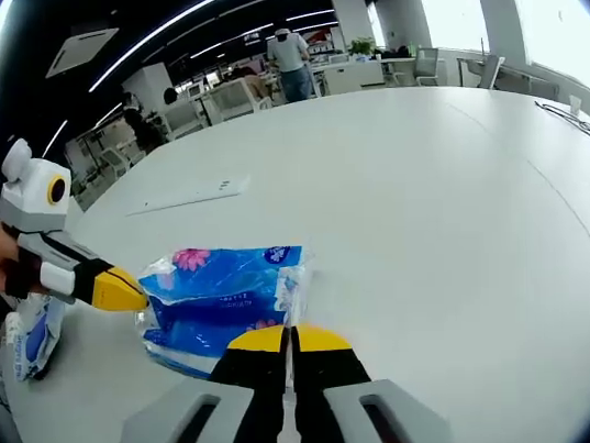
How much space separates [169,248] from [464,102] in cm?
73.7

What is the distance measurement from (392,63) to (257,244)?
3.30 meters

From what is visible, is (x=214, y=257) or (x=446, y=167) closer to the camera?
(x=214, y=257)

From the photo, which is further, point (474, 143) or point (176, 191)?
point (176, 191)

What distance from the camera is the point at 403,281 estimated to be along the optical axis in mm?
153

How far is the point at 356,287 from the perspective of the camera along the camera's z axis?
0.16 meters

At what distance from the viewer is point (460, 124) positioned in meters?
0.34

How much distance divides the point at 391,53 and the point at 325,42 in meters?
2.76

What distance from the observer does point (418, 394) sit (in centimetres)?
9.0

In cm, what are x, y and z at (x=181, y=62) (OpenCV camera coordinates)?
(-166.8, -240.6, 257.5)

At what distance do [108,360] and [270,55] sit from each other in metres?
2.81

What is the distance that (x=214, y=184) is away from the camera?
373 millimetres

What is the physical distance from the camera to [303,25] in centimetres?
408.6

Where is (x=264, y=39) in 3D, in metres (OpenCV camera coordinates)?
(-0.382, -2.464, 2.405)

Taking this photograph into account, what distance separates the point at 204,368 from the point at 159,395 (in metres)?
0.05

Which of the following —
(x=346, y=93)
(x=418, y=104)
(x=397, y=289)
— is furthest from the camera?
(x=346, y=93)

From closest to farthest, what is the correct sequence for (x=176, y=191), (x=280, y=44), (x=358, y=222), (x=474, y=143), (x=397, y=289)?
(x=397, y=289) → (x=358, y=222) → (x=474, y=143) → (x=176, y=191) → (x=280, y=44)

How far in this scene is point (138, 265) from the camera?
252 millimetres

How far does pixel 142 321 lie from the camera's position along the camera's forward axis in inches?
6.03

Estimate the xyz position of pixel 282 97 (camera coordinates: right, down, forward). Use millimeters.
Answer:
(-142, -1606, 2702)

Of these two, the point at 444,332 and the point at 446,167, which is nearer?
the point at 444,332

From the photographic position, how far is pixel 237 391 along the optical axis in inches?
2.17

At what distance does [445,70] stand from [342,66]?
1490 mm
